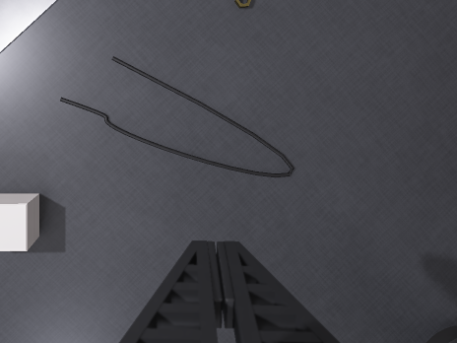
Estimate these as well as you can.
Question: Is the block inside 400 mm of the manipulator's finger tips?
A: Yes
B: No
Answer: A

Question: What lateral correction lines the TCP up with the surface at (69, 230)?
A: right: 113 mm
B: left: 113 mm
Answer: B

Question: whats the distance gripper tips -> the surface at (257, 5)
A: 303 mm
B: 211 mm
Answer: A

Question: How far should the end effector advance along its axis to be level with the surface at (69, 230)?
A: 89 mm
B: 147 mm
C: 397 mm
D: 241 mm
Answer: D

